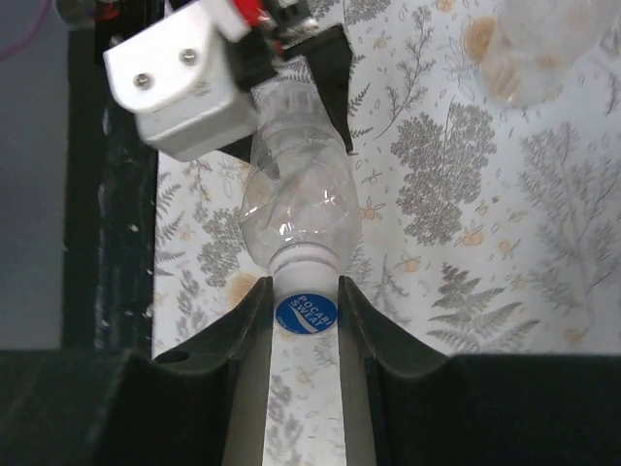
> how about the spot at [39, 335], is it farther than 70 centimetres from the camera
Answer yes or no.
no
> Depth to the spot at [386, 336], please. Tell me briefly.
Maybe 8.8 centimetres.
> Can you tell me whether the spot at [506, 337] or the spot at [239, 45] is closer to the camera? Tell me briefly.
Should be the spot at [239, 45].
